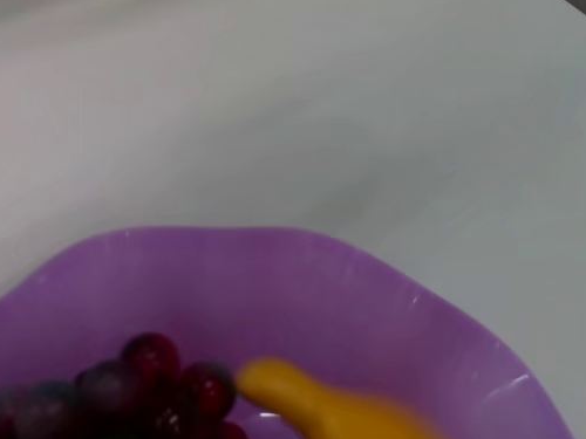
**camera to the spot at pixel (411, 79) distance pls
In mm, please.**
384 mm.

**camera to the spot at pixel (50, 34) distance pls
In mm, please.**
348 mm.

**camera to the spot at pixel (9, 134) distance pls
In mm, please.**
308 mm.

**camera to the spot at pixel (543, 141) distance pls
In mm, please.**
376 mm.

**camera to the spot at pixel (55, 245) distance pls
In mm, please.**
283 mm.

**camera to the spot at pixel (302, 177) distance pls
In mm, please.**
327 mm.

